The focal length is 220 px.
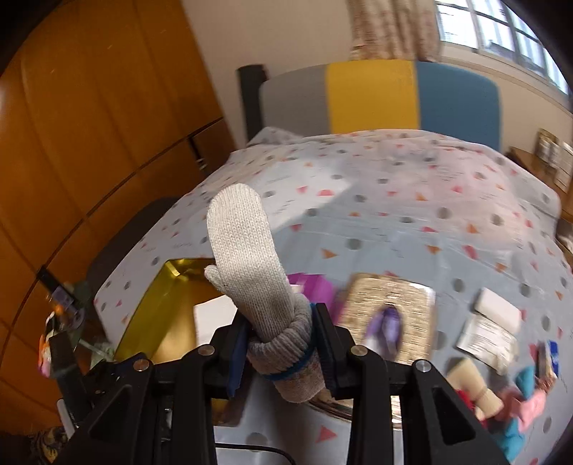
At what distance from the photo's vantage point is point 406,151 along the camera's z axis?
617 mm

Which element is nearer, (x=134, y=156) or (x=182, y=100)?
(x=134, y=156)

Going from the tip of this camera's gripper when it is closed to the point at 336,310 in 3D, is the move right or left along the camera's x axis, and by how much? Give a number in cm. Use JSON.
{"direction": "right", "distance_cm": 6.4}

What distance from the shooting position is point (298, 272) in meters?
0.420

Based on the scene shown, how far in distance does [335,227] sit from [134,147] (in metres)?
1.129

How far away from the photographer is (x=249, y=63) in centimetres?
98.9

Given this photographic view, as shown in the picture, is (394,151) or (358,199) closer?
(358,199)

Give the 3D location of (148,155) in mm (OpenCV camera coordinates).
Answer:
(-749, -532, 993)

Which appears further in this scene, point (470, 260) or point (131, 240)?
point (131, 240)

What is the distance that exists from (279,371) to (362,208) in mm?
487

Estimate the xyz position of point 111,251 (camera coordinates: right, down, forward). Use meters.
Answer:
(-0.732, 0.005, 0.740)

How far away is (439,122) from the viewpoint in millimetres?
571

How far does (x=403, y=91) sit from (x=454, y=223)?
598mm

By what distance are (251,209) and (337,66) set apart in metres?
1.007

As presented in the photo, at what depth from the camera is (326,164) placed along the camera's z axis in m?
0.631

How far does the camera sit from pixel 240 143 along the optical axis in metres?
1.521

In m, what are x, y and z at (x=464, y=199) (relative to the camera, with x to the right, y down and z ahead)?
(0.441, -0.122, 0.384)

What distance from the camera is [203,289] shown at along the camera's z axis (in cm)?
44.6

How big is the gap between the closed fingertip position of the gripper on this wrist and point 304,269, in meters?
0.295

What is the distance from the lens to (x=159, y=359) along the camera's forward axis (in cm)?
34.7

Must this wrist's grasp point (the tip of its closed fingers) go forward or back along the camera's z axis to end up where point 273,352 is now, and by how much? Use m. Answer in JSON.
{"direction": "back", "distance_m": 0.037}

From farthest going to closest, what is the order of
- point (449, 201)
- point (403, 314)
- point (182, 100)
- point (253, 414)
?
point (182, 100) → point (449, 201) → point (253, 414) → point (403, 314)

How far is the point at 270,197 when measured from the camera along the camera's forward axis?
0.587 meters

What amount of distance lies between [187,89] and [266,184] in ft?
3.605

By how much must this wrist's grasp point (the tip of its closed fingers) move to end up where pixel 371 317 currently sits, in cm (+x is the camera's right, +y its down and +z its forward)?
(9.9, 3.9, 9.2)

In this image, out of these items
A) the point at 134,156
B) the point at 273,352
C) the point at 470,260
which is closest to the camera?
the point at 273,352

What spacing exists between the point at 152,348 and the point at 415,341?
463 mm
